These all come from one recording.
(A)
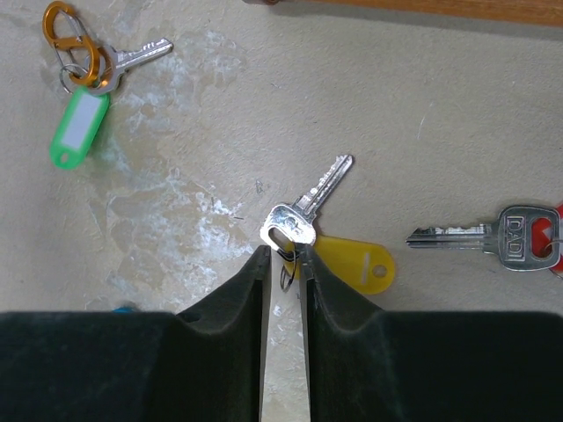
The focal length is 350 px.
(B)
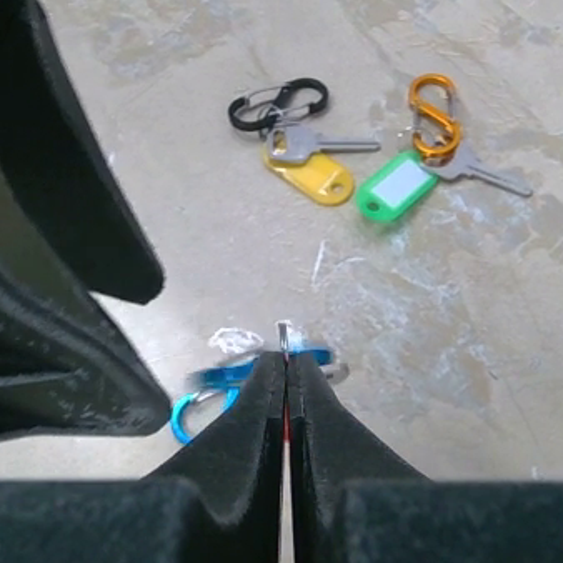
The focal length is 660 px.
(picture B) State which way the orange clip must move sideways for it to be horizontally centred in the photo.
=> left
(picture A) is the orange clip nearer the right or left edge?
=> left
